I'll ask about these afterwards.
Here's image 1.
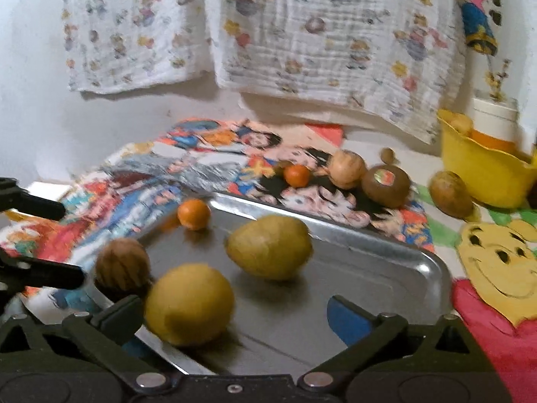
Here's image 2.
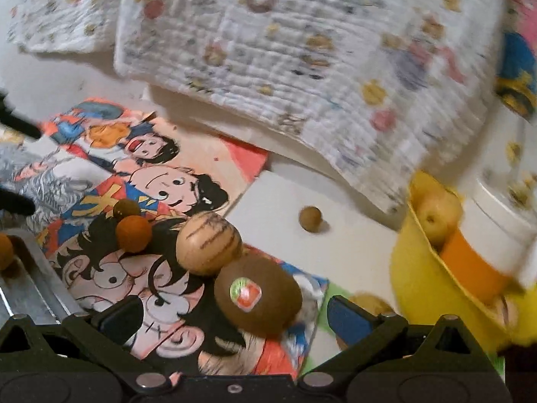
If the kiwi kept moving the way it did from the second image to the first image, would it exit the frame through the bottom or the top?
the top

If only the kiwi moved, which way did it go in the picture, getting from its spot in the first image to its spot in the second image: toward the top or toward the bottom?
toward the bottom

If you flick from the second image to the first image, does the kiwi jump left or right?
right

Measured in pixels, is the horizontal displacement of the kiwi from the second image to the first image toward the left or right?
right

